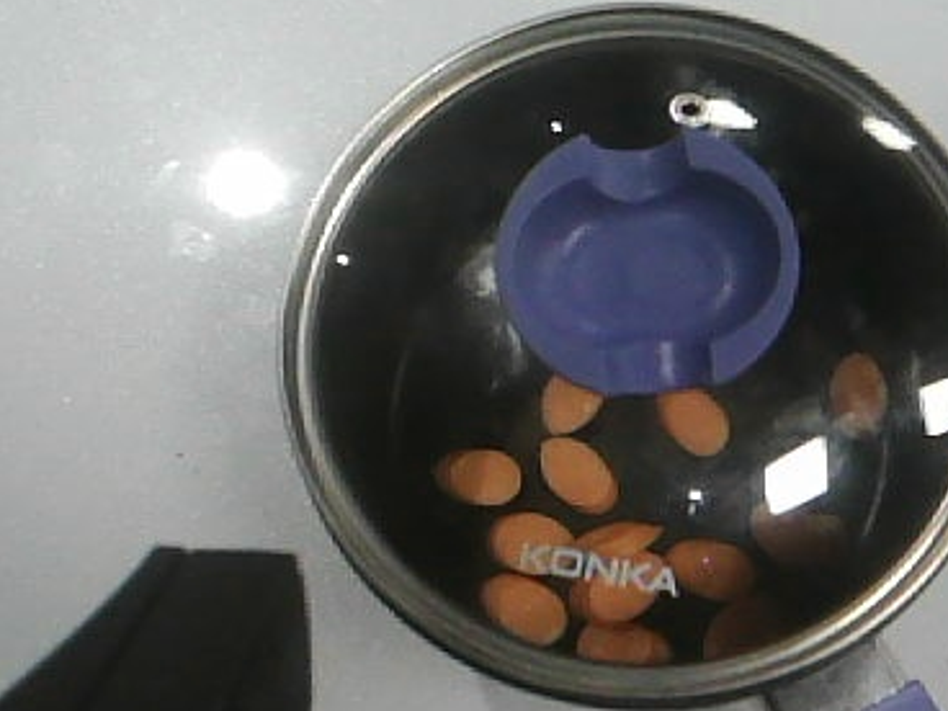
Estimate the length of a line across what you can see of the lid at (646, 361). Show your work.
True size ≈ 17.1 cm
Opposite edges: (646, 9), (646, 701)
Size in pixels = 701 − 9 = 692 px
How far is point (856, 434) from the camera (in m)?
0.365
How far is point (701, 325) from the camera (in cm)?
25.2
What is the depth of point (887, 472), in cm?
34.4
